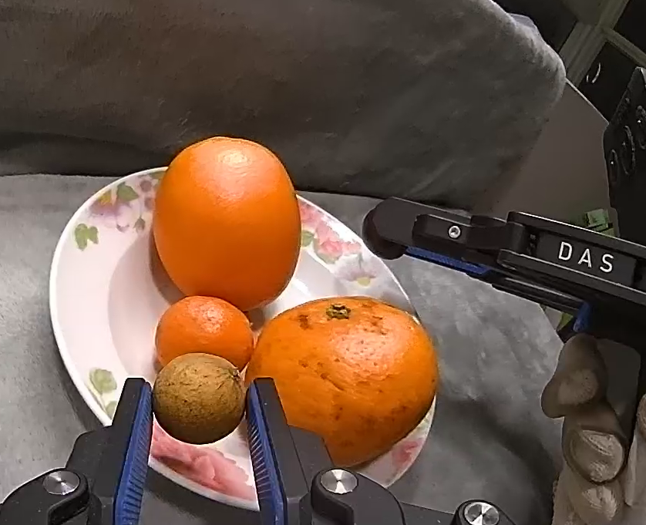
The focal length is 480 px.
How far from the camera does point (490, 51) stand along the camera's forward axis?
0.336 metres

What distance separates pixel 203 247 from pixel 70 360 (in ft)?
0.224

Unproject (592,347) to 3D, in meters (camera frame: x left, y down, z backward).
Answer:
(-0.122, 0.035, -0.183)

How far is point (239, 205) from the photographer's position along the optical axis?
0.592ft

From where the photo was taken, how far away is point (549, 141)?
502 mm

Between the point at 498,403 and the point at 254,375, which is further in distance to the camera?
the point at 498,403

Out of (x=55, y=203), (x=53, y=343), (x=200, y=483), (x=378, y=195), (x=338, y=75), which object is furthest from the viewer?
(x=378, y=195)

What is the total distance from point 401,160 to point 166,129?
0.653 feet

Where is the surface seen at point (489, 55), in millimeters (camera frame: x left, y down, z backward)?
(-141, -159, -338)

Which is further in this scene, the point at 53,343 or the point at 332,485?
the point at 53,343

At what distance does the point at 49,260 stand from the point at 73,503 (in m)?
0.151

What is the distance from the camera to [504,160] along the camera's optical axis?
17.75 inches

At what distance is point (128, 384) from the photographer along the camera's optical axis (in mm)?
109

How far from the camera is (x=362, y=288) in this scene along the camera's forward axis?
259 millimetres

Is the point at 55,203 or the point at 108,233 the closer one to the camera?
the point at 108,233

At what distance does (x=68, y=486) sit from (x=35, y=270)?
14.1 cm

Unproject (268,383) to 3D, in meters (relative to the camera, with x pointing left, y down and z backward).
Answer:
(0.014, 0.032, -0.121)

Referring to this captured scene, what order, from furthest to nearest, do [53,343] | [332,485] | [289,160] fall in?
1. [289,160]
2. [53,343]
3. [332,485]

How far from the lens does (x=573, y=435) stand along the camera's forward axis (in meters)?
0.182

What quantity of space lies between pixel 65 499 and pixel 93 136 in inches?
8.26

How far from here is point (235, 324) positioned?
0.173 meters

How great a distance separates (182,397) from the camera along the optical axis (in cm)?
11.0

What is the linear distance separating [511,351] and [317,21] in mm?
265
